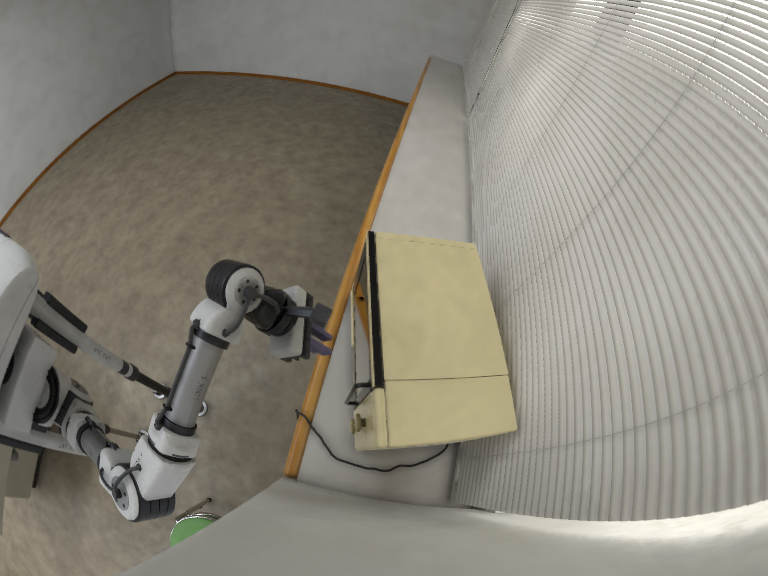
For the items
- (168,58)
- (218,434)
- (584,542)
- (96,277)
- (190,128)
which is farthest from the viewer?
(168,58)

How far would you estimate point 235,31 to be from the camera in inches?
117.32

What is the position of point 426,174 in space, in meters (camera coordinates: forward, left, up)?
(1.441, -0.217, 0.579)

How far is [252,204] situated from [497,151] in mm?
1891

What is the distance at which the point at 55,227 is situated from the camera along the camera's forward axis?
1585mm

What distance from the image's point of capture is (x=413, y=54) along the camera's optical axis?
3.174 meters

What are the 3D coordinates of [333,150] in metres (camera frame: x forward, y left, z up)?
(2.822, 0.519, 1.414)

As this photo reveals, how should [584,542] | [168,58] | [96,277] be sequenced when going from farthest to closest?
[168,58]
[96,277]
[584,542]

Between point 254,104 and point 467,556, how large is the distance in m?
4.332

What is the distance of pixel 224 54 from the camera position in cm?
330.8

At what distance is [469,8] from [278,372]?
4.408 meters

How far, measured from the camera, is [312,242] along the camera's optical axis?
2.136 metres

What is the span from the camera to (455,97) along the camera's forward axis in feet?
7.516

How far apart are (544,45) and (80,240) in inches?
135.92

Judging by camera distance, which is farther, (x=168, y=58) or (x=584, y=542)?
(x=168, y=58)

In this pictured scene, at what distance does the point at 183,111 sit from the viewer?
2837mm

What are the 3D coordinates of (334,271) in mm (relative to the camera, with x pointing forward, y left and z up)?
(2045, 342, 114)

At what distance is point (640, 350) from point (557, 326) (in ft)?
0.738

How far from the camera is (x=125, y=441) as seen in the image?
1.102m

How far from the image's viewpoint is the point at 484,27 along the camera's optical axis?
85.61 inches

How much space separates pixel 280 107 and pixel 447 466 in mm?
4008

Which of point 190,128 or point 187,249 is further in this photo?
point 190,128

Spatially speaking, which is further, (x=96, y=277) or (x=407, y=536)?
(x=96, y=277)
